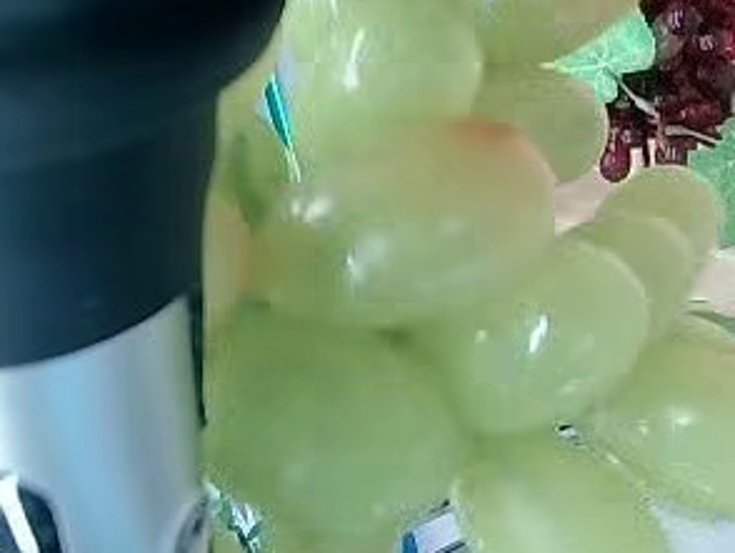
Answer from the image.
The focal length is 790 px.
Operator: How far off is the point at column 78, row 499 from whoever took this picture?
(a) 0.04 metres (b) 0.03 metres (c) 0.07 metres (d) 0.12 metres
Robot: (c) 0.07 metres
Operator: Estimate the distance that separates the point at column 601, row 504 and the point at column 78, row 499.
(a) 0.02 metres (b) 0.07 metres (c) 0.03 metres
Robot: (b) 0.07 metres
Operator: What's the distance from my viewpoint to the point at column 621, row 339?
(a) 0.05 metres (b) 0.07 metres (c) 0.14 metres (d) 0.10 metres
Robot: (d) 0.10 metres
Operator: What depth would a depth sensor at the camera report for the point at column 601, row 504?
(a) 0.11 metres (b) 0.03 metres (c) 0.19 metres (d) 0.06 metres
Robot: (a) 0.11 metres
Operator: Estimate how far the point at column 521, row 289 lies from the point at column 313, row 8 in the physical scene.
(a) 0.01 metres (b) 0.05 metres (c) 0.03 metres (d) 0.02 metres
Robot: (b) 0.05 metres
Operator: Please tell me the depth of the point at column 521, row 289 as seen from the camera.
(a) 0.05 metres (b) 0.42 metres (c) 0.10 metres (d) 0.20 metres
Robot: (c) 0.10 metres
